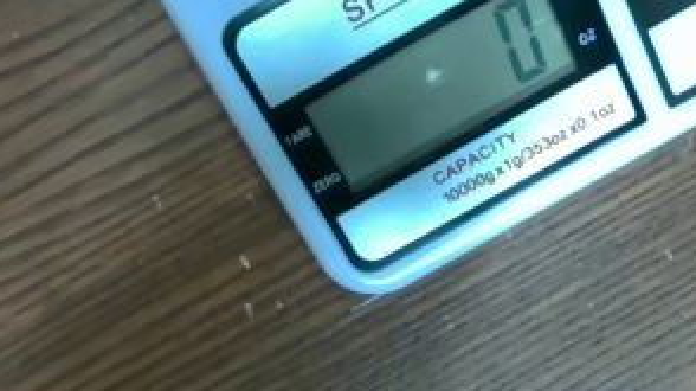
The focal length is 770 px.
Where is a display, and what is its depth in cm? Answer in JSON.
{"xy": [436, 88], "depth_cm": 15.0}
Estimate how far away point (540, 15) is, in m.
0.15
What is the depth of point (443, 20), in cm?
14.7
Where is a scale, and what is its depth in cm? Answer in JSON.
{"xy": [469, 29], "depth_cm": 14.8}
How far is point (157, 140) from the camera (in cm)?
16.4
